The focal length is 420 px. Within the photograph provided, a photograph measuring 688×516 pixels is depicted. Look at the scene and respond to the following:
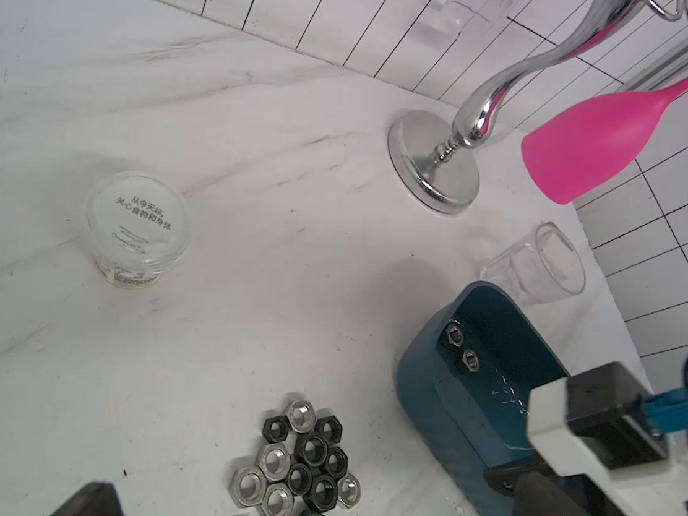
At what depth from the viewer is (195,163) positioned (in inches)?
15.05

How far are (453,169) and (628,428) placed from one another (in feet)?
1.41

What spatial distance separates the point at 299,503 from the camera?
0.31 meters

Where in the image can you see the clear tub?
(136, 221)

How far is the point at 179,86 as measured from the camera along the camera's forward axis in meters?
0.41

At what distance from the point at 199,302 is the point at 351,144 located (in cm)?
28.2

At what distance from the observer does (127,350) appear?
286 mm

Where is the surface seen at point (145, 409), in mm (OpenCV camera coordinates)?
(-139, 99, 278)

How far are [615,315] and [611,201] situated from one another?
0.21m

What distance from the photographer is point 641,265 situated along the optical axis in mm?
766

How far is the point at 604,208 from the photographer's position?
2.677 feet

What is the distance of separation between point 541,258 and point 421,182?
15.9cm

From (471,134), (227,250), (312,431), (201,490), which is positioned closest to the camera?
(201,490)

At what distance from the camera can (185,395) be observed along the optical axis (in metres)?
0.30

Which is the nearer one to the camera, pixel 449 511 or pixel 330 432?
pixel 330 432

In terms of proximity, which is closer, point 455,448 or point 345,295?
point 455,448

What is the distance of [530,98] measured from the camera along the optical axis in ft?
2.50

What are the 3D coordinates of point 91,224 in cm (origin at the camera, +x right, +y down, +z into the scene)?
(-16.1, -2.0, 25.1)
